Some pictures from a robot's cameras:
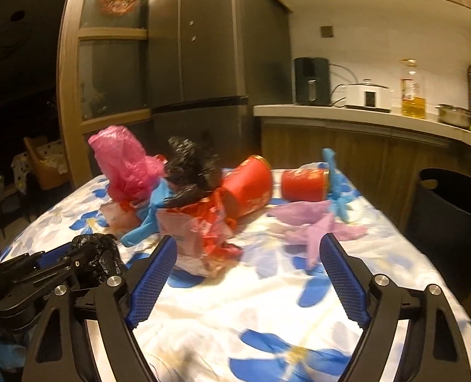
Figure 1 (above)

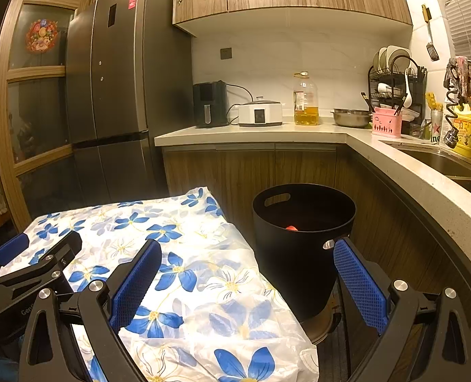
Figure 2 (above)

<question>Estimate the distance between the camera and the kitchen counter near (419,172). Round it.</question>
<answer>12 inches</answer>
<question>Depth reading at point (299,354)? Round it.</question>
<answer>8 inches</answer>
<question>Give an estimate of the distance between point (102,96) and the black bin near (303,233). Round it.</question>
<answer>48 inches</answer>
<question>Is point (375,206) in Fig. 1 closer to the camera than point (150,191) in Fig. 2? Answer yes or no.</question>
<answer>yes</answer>
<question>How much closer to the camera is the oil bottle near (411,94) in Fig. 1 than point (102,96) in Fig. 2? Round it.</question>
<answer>8 inches</answer>
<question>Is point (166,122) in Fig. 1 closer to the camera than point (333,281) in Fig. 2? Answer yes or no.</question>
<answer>no</answer>
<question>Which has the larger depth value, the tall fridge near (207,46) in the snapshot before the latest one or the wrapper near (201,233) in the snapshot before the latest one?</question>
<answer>the tall fridge</answer>
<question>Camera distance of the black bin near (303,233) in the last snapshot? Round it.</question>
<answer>13 inches</answer>
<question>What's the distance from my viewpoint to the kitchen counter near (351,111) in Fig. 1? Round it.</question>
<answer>28 inches</answer>
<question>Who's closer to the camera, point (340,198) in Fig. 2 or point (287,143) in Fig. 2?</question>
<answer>point (340,198) in Fig. 2</answer>
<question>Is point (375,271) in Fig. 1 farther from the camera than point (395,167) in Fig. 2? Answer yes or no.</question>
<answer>no</answer>
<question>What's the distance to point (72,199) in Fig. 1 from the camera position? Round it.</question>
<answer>16 inches</answer>
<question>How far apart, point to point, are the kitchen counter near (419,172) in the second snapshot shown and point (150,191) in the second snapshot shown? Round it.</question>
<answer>45 inches</answer>
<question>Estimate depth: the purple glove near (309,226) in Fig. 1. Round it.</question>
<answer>10 inches</answer>
